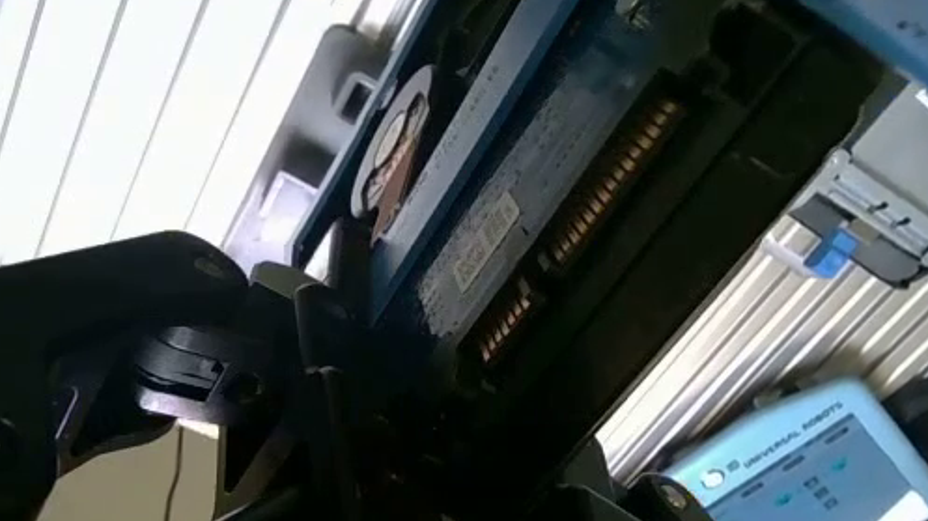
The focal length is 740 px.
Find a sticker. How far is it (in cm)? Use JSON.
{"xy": [503, 213], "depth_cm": 11.1}
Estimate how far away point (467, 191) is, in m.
0.124
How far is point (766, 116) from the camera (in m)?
0.084
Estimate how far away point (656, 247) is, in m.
0.091
